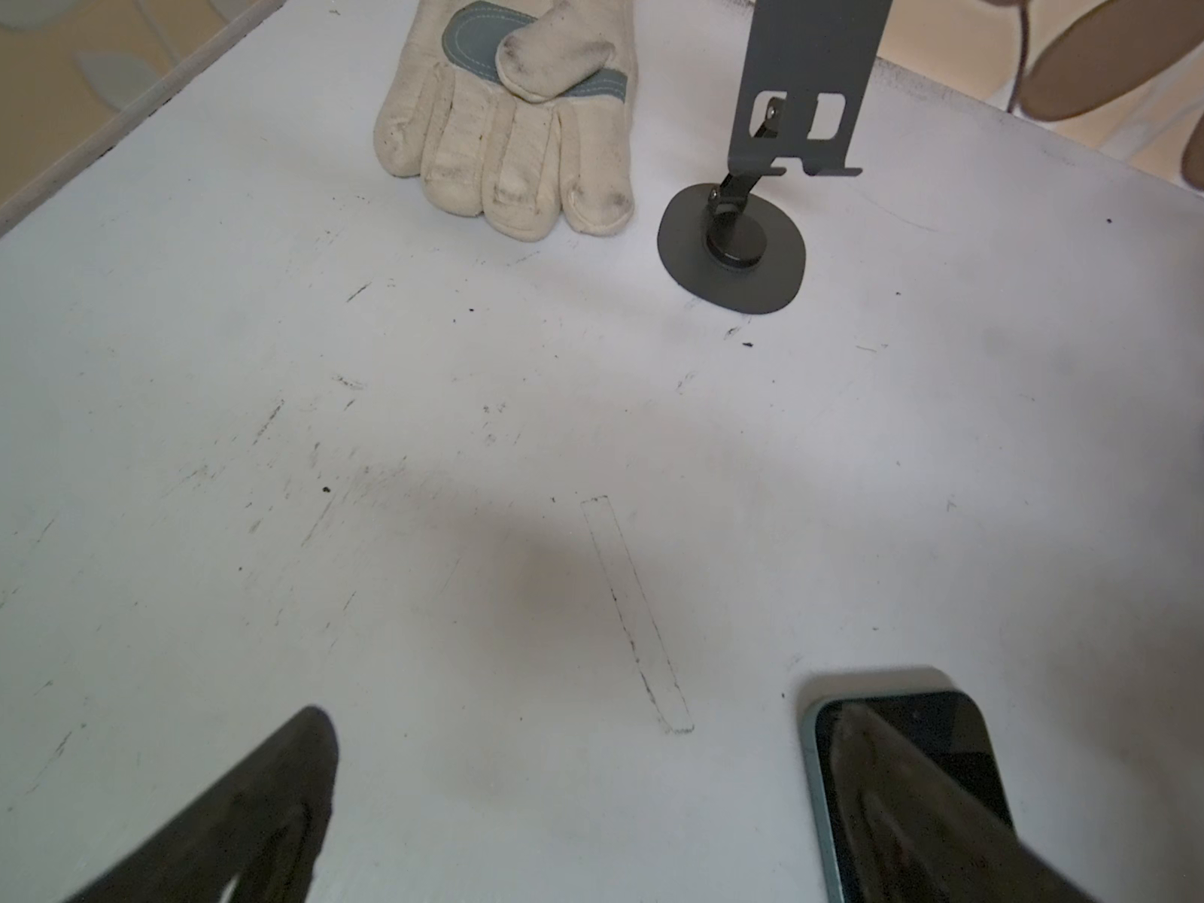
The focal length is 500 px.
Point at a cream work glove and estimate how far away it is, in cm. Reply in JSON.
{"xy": [511, 95], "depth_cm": 27.5}
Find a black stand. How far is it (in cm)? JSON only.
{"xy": [732, 246], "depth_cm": 26.9}
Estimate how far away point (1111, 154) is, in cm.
37.8
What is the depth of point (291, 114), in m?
0.271
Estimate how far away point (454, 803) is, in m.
0.168
